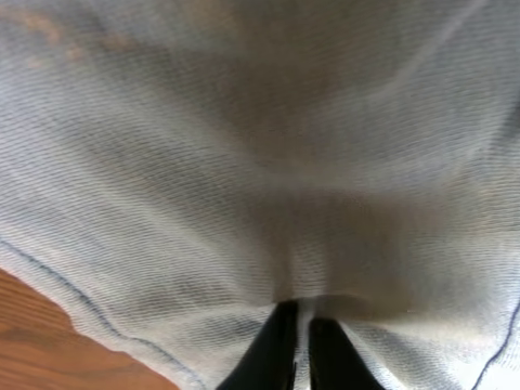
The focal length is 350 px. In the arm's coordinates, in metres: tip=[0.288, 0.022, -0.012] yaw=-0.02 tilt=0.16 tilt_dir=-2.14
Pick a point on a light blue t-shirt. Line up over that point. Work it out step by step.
Light blue t-shirt: at (314, 141)
Spot straight below the gripper: (302, 315)
Gap right in the image ≈ 0.002 m
Gap up in the image ≈ 0.051 m
Image right, in the arm's axes = (cos(yaw), sin(yaw)) = (cos(-0.02), sin(-0.02)) = (1.000, -0.020)
Image up, in the arm's axes = (-sin(yaw), cos(yaw)) = (0.020, 1.000)
Move = gap right × image right + gap up × image up = 0.002 × (1.000, -0.020) + 0.051 × (0.020, 1.000) = (0.003, 0.051) m
Target = tip + move = (0.288, 0.022) + (0.003, 0.051) = (0.291, 0.073) m
Distance to move = √(0.003² + 0.051²) = 0.051 m
Lined up before moving (within 0.02 m)? 0.051 ≥ 0.02, so no
